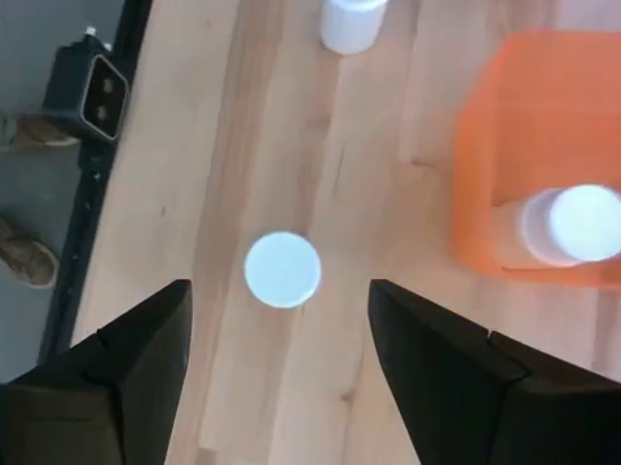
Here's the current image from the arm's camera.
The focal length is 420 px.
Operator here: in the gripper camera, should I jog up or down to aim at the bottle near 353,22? Up
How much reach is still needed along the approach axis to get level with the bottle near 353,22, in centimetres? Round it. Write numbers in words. Eighteen centimetres
